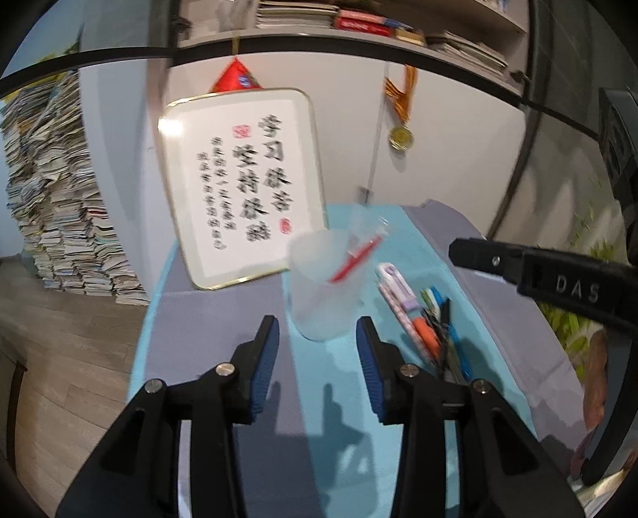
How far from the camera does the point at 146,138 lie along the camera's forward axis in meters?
0.42

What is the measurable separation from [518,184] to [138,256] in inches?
53.70

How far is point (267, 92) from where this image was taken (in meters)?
0.26

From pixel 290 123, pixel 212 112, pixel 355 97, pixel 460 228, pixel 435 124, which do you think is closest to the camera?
pixel 212 112

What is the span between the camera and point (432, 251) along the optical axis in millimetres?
385

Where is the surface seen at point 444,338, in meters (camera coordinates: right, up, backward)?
(0.140, -0.089, -0.241)

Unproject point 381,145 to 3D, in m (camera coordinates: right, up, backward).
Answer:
(0.161, 0.294, -0.581)

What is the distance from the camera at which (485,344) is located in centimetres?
25.0

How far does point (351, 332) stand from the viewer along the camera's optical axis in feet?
0.88

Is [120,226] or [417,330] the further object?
[120,226]

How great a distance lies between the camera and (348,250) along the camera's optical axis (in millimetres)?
232

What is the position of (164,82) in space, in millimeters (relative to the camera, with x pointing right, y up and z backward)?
(-367, 418, -388)

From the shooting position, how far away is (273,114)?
0.888 ft

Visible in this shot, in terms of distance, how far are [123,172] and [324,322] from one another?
623 mm

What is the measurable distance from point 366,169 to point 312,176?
0.36 metres

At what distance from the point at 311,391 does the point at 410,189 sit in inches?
24.84

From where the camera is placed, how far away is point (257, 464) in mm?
151

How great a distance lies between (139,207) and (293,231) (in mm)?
516

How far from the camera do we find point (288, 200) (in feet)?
1.01

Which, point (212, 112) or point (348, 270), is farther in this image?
point (212, 112)

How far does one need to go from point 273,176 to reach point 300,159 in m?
0.04

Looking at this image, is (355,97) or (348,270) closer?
(348,270)

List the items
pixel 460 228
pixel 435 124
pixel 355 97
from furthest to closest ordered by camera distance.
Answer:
pixel 435 124, pixel 355 97, pixel 460 228
